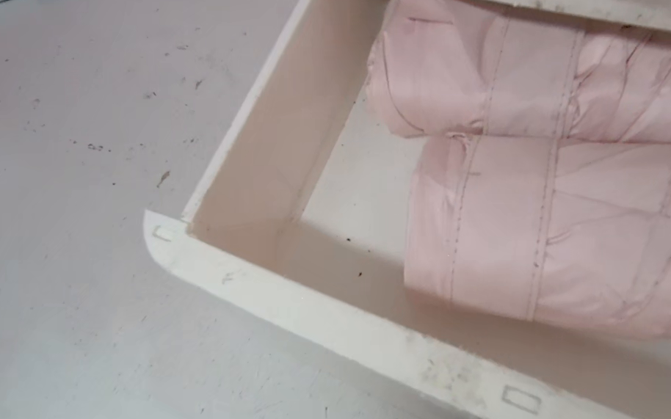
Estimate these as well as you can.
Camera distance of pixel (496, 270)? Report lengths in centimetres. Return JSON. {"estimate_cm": 17.3}
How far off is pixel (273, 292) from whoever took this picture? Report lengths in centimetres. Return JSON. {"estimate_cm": 15.1}
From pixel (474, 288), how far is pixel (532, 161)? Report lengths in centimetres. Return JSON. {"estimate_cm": 4.7}
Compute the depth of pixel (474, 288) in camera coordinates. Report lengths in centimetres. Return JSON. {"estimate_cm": 17.6}
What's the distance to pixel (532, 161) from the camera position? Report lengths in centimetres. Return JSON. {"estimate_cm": 17.7}
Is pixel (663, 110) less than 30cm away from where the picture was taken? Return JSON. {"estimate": true}
